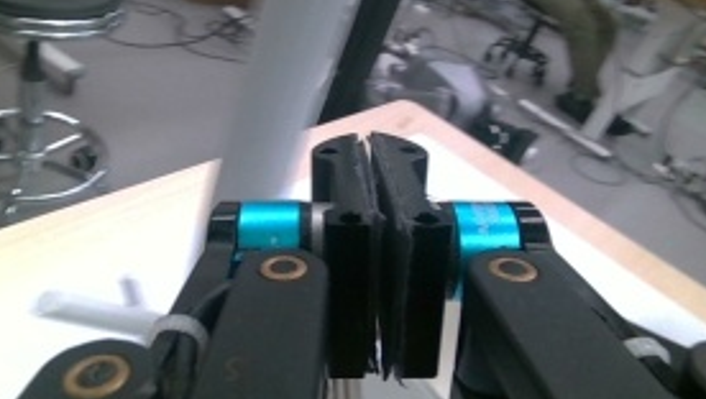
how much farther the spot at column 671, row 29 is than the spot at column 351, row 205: 8 ft
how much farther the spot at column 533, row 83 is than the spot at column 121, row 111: 5 ft
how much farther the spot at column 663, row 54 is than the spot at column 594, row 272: 7 ft
